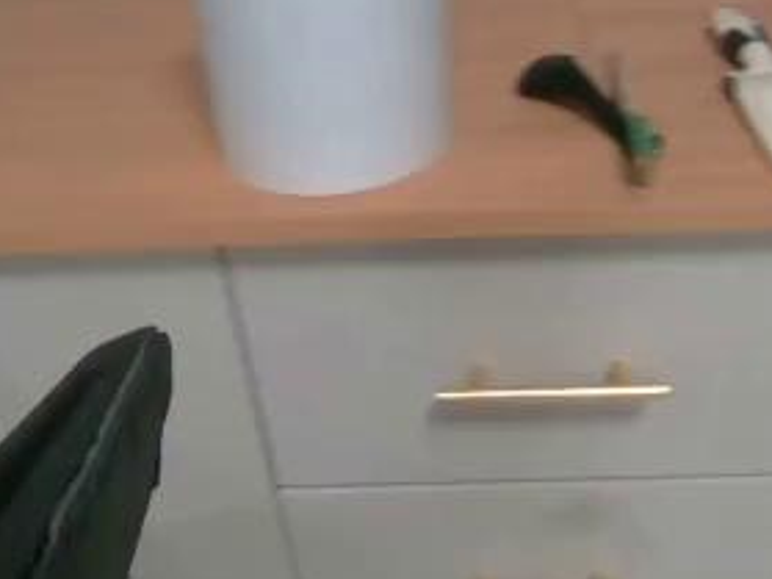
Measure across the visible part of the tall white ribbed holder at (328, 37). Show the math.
Physical size ≈ 12.7 cm
Edges: (204, 41), (444, 35)
Size in pixels = sqrt((444 - 204)^2 + (41 - 35)^2) = 240 px
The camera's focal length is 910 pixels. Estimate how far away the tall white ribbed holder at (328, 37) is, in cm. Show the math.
Depth = focal length * physical size / size in pixels = 910 * 12.7 / 240 = 48.2 cm
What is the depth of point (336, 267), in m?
0.517
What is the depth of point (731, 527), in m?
0.676
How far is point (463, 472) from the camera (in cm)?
63.2
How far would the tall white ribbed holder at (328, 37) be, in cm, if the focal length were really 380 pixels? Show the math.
Depth = focal length * physical size / size in pixels = 380 * 12.7 / 240 = 20.1 cm
